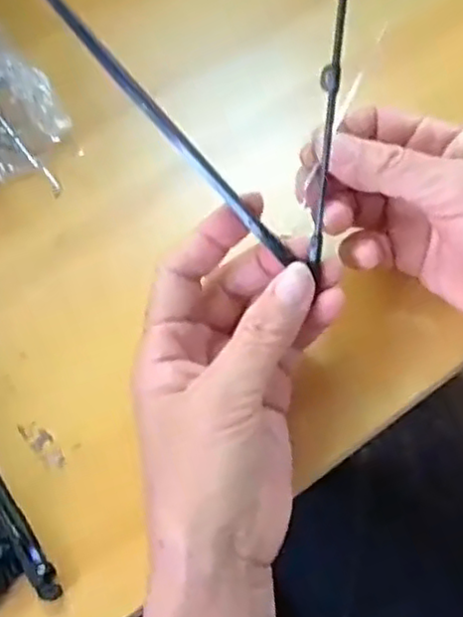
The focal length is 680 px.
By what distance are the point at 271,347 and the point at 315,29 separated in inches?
13.79

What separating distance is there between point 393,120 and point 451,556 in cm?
27.2

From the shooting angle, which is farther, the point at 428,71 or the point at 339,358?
the point at 428,71

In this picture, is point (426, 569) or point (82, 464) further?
point (426, 569)

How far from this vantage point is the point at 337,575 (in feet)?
1.34

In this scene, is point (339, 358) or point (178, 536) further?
point (339, 358)

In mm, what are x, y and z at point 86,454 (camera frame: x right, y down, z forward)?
(-65, 66, 307)

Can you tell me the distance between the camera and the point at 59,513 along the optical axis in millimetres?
294

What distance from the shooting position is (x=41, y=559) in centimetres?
28.2

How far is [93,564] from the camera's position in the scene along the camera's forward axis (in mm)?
285

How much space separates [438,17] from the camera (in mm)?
475

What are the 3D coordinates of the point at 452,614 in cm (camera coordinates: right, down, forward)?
(13.2, 18.3, 39.1)

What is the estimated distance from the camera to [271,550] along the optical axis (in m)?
0.25

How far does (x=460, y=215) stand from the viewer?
0.853 feet

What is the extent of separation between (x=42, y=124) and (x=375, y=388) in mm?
234

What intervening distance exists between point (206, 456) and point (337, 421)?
0.264ft

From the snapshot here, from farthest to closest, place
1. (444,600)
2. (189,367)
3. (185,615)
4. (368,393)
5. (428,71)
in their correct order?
(428,71)
(444,600)
(368,393)
(189,367)
(185,615)

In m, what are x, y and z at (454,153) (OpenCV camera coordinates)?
(0.092, -0.063, 0.275)

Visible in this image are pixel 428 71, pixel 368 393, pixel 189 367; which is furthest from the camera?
pixel 428 71

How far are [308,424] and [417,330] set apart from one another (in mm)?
68

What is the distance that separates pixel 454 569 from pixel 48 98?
36.9 cm

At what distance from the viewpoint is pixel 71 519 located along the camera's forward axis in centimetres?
29.3

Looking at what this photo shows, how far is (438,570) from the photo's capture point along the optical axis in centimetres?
40.5
